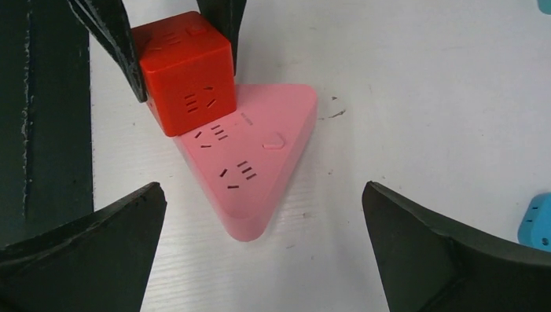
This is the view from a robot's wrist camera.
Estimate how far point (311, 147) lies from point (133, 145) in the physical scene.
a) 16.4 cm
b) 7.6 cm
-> a)
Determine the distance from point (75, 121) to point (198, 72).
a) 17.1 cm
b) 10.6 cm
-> a)
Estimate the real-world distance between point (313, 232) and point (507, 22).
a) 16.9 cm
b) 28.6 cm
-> b)
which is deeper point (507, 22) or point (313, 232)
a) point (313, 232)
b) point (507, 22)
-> b)
